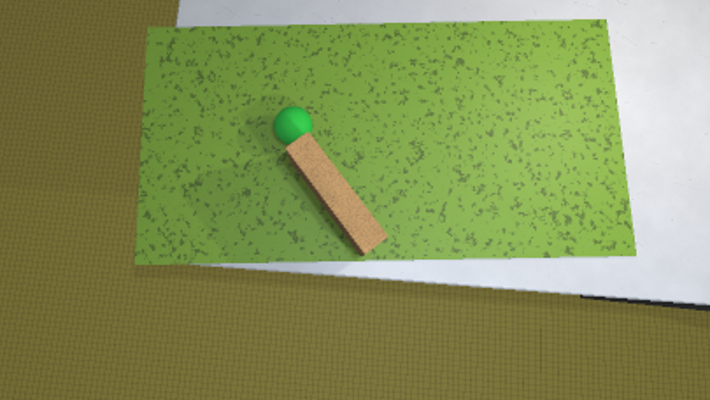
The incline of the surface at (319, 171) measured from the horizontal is 1 deg.
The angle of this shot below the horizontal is 83 deg.
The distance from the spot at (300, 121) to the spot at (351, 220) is 143 millimeters.
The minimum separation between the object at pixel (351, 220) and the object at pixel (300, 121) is 7 millimeters.
